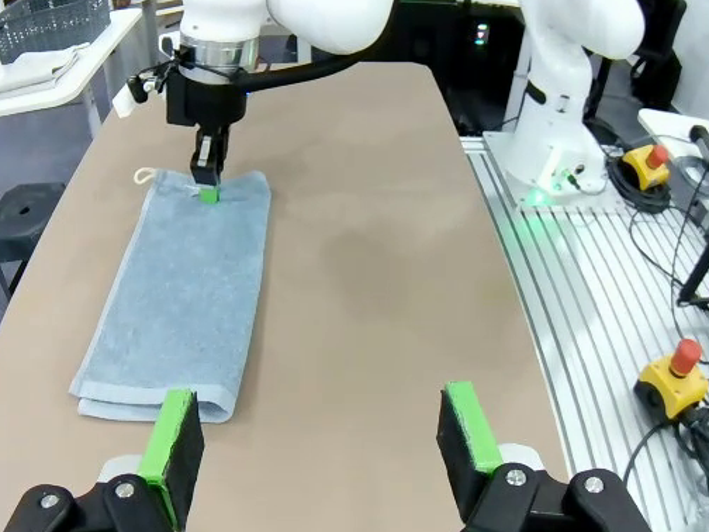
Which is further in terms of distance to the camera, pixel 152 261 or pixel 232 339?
pixel 152 261

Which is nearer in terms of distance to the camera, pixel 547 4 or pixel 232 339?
pixel 232 339

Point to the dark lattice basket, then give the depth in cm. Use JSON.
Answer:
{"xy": [45, 20], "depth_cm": 99.4}

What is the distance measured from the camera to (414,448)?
0.431 metres

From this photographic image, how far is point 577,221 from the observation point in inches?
34.06

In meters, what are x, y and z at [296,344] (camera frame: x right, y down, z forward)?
(-0.058, 0.078, 0.503)

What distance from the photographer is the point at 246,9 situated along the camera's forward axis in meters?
0.457

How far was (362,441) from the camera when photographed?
43.3 centimetres

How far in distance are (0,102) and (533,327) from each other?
1.145 meters

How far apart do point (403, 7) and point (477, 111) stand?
0.869 meters

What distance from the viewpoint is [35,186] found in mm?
1409

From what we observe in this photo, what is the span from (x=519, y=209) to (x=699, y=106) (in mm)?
2642

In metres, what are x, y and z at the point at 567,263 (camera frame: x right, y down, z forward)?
(0.351, -0.004, 0.793)

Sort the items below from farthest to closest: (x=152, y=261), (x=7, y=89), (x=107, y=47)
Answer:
1. (x=107, y=47)
2. (x=7, y=89)
3. (x=152, y=261)

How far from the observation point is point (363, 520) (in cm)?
38.4

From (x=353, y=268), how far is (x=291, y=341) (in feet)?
0.393

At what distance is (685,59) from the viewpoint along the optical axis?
8.415 feet

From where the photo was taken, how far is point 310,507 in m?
0.390
